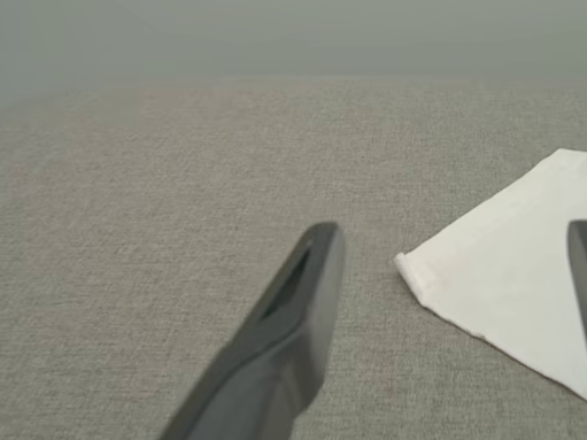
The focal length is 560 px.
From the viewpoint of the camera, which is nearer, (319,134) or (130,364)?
(130,364)

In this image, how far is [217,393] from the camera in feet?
0.244

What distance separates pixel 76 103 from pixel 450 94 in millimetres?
270

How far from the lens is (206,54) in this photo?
760 millimetres

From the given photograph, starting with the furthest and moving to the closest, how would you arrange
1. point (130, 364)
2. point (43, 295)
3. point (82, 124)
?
1. point (82, 124)
2. point (43, 295)
3. point (130, 364)

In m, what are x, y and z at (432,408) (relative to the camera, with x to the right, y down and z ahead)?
(0.045, 0.064, 0.186)

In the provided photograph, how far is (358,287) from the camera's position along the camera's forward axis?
234 mm

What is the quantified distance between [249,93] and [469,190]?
20.8cm

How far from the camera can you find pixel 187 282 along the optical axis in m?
0.257

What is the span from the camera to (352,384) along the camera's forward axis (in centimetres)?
20.0

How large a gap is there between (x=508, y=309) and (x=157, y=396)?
12.8 cm

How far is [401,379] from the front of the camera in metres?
0.197

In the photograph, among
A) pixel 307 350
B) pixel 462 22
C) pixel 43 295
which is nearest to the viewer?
pixel 307 350

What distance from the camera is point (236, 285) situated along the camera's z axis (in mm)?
250

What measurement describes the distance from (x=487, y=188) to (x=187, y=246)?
0.143m

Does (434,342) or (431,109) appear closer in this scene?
(434,342)

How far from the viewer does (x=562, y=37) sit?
0.631 m

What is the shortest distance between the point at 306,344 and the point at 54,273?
0.728ft

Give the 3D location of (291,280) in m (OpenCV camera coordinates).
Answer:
(0.000, 0.009, 0.092)

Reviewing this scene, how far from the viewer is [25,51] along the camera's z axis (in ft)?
2.667

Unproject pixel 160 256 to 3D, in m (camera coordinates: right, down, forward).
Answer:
(-0.055, 0.016, 0.275)

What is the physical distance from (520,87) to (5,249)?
12.33 inches
